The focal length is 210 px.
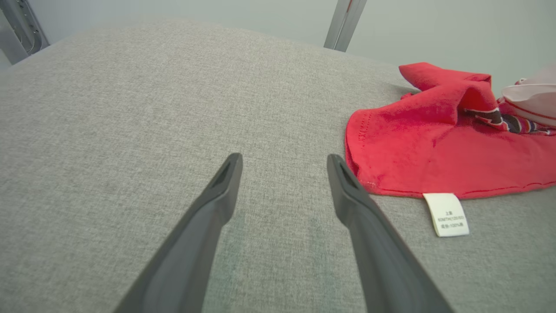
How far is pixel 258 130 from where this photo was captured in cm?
18.1

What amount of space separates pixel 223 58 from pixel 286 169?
172mm

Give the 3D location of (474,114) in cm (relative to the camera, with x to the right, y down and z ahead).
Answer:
(22.0, -3.8, 22.7)

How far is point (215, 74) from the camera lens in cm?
22.8

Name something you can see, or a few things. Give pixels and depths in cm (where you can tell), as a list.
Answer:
- shirt [434, 148]
- small white label [448, 214]: 15.0 cm

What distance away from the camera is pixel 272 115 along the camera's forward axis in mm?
197

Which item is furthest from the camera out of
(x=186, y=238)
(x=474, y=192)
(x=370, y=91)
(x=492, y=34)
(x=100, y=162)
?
(x=492, y=34)

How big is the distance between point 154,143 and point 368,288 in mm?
158

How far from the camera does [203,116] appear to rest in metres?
0.182

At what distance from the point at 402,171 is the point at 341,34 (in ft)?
1.924

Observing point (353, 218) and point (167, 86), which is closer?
point (353, 218)

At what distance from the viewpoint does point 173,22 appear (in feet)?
1.050

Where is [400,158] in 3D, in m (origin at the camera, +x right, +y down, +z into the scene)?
(0.105, 0.009, 0.178)

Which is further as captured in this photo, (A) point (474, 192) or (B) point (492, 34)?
(B) point (492, 34)

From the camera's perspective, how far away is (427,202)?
15.5cm

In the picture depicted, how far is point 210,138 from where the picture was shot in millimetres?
168

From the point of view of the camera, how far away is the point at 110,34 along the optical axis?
0.878ft

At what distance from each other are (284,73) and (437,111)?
0.536ft
